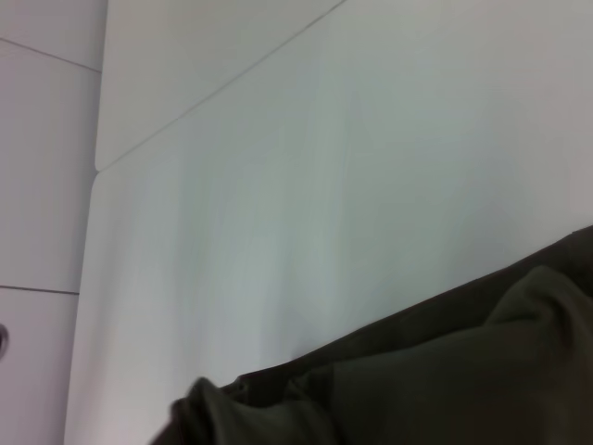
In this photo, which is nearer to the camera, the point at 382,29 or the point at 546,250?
the point at 546,250

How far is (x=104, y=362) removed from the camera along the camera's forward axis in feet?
2.607

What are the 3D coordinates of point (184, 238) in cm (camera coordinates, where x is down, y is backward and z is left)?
(1.6, -65.2, 13.6)

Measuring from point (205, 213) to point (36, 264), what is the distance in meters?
0.446

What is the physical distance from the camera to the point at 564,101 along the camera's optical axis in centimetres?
31.0

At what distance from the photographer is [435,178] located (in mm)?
372

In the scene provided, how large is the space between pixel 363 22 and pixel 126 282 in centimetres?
49.6

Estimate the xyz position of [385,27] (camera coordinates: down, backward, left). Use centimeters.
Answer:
(-15.2, -43.5, -6.4)

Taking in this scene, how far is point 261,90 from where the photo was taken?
56.5cm

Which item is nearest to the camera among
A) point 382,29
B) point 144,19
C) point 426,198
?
point 426,198

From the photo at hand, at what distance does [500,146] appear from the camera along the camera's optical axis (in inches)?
13.27

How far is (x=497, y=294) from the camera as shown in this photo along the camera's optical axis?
30.8 cm

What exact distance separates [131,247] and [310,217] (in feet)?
1.316

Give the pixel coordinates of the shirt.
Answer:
[462,371]

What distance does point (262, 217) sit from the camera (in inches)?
20.79

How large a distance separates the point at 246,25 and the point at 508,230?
403 millimetres

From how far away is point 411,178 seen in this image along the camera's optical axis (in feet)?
1.272
